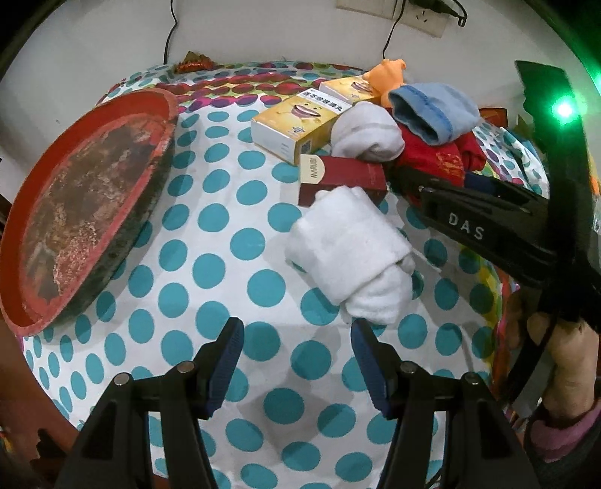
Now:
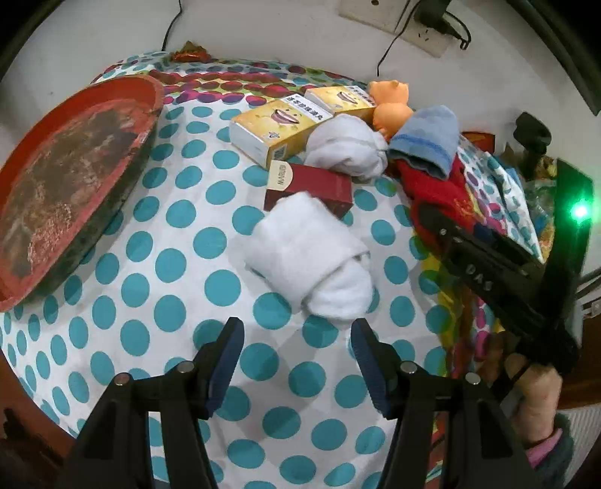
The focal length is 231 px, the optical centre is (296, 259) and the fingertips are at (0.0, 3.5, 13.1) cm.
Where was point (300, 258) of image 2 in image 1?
[345, 250]
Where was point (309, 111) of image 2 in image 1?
[328, 104]
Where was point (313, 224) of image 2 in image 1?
[356, 213]
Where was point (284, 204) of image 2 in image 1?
[323, 196]
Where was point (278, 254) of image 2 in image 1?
[322, 247]
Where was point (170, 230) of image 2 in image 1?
[204, 235]
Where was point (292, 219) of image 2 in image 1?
[332, 210]
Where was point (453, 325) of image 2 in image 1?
[495, 303]
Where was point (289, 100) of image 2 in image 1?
[306, 94]
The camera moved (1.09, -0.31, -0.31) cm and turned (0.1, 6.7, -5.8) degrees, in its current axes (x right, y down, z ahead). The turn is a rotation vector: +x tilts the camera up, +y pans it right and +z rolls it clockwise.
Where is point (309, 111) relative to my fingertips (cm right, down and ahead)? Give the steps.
In image 1: (328, 104)
Lens distortion: too large to triangulate
Depth by eye ≈ 18.8 cm
Right of the camera ≈ 1.3 cm
Down from the camera ≈ -14.1 cm
From the fingertips = (right, down, depth) − fingertips = (1.3, -14.1, 18.8) − (0.0, 3.5, 13.1) = (1.3, -17.6, 5.7) cm
If I closed now, would that point be between the fingertips? no
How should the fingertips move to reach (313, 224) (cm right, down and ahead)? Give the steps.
In image 1: (356, 213)
Lens distortion: too large to triangulate
Depth by eye ≈ 13.2 cm
Right of the camera = (x − centre x) × depth ÷ focal length = (313 − 296) × 13.2 ÷ 231 = 1.0 cm
Down from the camera = (y − centre y) × depth ÷ focal length = (224 − 259) × 13.2 ÷ 231 = -2.0 cm
From the fingertips = (right, down, depth) − fingertips = (1.0, -2.0, 13.2) − (0.0, 3.5, 13.1) = (1.0, -5.5, 0.1) cm
If I closed now, would that point be between the fingertips? no
